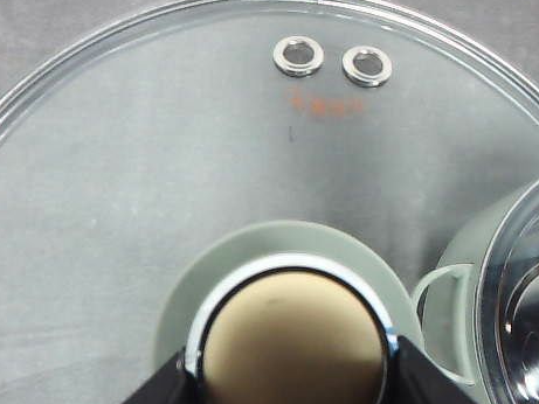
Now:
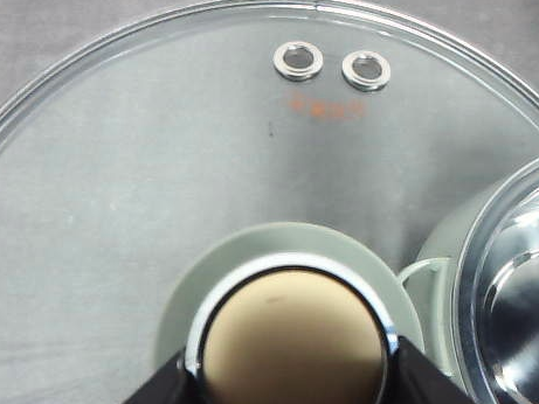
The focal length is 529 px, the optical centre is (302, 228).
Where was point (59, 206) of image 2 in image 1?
[82, 209]
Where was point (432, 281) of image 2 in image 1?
[454, 289]
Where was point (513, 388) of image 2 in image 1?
[536, 396]
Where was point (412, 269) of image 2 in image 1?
[432, 276]
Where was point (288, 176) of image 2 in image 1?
[308, 181]
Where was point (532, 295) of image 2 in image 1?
out of view
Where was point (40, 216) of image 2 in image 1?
[64, 219]
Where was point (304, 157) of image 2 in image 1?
[324, 161]
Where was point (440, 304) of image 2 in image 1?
[462, 311]
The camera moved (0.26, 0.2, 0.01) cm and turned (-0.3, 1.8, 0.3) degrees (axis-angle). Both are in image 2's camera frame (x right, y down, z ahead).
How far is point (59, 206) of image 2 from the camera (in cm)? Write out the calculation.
Match in image 1: (82, 209)
Lens distortion: small
Corrected for the turn = (82, 209) rotated by (0.3, -1.8, -0.3) degrees = (62, 207)
Parallax in x = 62 - 59 = 3 px, too small to triangulate
Depth by eye ≈ 47.4 cm
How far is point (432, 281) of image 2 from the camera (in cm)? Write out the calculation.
Match in image 1: (454, 289)
Lens distortion: small
Corrected for the turn = (454, 289) rotated by (0.3, -1.8, -0.3) degrees = (436, 285)
Parallax in x = 436 - 432 = 4 px, too small to triangulate
Depth by eye ≈ 34.2 cm
